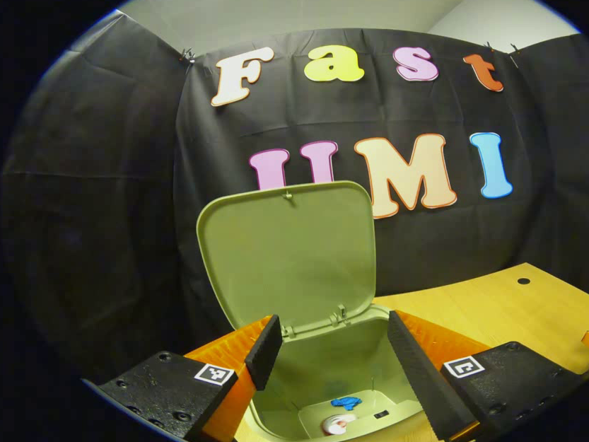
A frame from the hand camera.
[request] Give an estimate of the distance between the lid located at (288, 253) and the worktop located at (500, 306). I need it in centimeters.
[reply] 67.9 centimeters
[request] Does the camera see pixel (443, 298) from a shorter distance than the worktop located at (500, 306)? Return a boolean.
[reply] false
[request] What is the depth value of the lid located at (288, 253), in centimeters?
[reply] 21.7 centimeters
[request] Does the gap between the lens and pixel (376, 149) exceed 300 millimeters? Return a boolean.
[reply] true
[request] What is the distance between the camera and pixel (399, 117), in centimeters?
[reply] 63.7 centimeters
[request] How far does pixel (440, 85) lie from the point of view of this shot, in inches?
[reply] 22.3 inches
